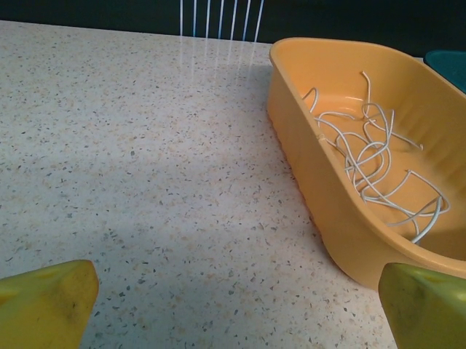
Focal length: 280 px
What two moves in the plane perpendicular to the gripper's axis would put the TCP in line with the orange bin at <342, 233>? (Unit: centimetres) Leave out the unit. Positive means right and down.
(6.1, 3.2)

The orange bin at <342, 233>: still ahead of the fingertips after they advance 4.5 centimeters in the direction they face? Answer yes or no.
yes

